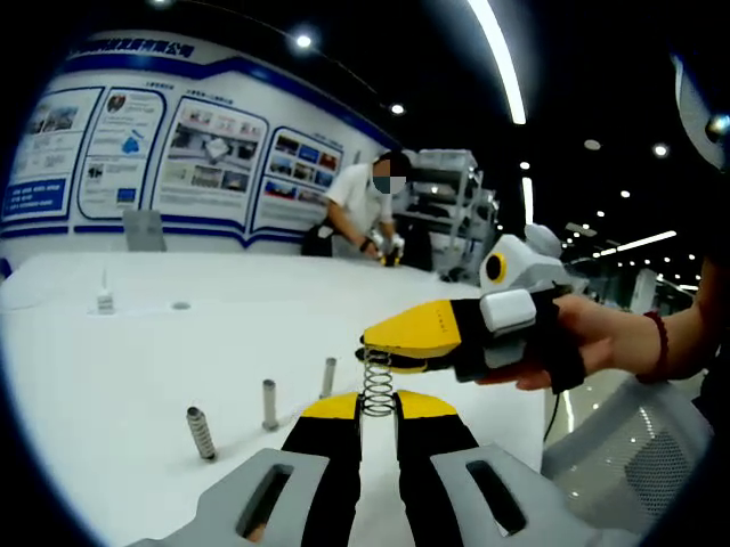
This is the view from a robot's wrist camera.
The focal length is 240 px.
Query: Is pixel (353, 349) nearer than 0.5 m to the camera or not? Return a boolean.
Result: true
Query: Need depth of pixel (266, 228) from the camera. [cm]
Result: 223.9 cm
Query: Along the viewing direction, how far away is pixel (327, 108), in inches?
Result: 88.3 in
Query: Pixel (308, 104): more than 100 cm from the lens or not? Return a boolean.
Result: true
